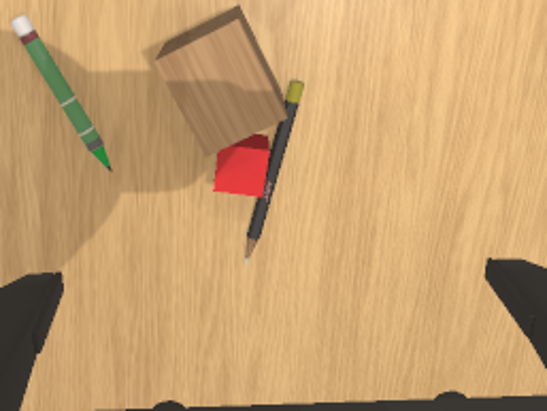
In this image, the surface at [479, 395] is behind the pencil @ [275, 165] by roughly 8.8 centimetres.
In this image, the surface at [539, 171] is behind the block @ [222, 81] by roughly 9.3 centimetres.
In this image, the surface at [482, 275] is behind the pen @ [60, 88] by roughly 7.6 centimetres.
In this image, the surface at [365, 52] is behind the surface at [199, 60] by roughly 6.2 centimetres.
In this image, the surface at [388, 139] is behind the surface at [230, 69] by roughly 8.2 centimetres.
